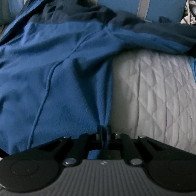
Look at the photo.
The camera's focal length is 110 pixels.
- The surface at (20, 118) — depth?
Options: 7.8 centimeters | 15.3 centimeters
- 15.3 centimeters
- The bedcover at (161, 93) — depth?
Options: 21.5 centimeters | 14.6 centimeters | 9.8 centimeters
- 21.5 centimeters
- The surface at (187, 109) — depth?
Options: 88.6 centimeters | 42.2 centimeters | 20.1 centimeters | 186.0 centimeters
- 20.1 centimeters
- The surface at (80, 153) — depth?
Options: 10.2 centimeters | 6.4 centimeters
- 6.4 centimeters
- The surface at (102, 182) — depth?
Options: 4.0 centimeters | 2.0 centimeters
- 4.0 centimeters
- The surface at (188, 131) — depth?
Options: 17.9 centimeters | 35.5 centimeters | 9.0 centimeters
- 17.9 centimeters
